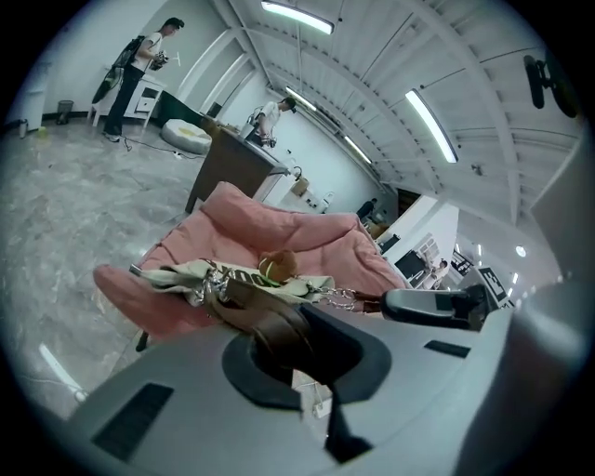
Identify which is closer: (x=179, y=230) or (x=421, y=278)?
(x=179, y=230)

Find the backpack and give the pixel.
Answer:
(253, 278)

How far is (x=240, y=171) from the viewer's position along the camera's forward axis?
85.6 centimetres

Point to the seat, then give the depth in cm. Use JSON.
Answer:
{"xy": [278, 229], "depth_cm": 62.6}

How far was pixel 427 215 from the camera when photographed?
229.1 centimetres

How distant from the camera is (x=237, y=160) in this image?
823mm

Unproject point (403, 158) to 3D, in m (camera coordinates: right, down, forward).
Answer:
(2.686, -2.002, 2.792)

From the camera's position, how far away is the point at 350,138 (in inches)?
145.35

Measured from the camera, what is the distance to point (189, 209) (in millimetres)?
1008

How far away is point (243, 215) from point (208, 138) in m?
2.70

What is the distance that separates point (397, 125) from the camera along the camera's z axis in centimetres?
188.2

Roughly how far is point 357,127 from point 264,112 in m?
3.05

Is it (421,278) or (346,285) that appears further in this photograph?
(421,278)

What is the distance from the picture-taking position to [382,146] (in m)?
3.13

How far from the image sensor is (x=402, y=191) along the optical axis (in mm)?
4007

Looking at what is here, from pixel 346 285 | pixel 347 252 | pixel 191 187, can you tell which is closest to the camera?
pixel 346 285

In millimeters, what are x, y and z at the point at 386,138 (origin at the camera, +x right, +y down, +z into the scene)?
(2199, -2431, 2705)

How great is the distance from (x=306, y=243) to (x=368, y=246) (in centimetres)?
26.9

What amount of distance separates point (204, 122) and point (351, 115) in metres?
3.69
